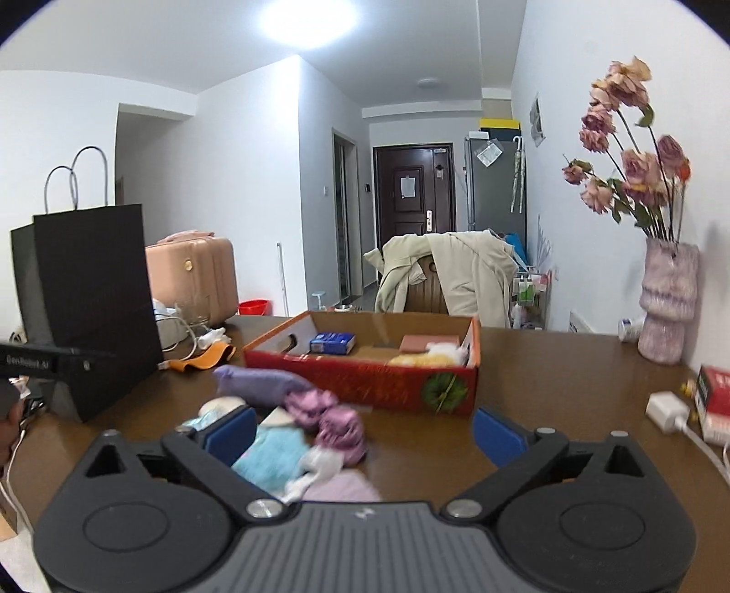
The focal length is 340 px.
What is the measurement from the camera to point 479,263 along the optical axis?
46.07 inches

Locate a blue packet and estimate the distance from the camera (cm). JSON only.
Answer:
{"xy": [331, 341], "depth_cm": 61.7}

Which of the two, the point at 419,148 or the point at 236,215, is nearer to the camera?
the point at 236,215

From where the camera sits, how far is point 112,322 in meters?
0.460

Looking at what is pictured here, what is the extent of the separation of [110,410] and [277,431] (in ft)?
1.088

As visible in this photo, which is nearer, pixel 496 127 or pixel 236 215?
pixel 496 127

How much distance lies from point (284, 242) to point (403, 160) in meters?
2.546

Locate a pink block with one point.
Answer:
(429, 341)

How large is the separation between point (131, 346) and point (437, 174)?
471.7 centimetres

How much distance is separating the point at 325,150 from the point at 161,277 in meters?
3.009

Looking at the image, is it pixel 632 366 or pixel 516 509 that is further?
pixel 632 366

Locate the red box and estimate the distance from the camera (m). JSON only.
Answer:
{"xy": [365, 387], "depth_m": 0.430}

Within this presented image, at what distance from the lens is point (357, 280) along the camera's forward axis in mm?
4419

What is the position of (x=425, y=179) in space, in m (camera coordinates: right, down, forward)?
(0.835, -2.137, 4.487)

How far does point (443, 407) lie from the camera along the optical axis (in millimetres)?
409

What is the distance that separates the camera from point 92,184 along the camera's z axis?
1.935 m

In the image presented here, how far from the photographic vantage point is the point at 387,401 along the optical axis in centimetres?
42.8

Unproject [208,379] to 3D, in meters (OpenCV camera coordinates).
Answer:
(-0.274, 0.088, 0.536)

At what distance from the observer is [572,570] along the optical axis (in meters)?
0.035

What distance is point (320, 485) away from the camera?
267 millimetres
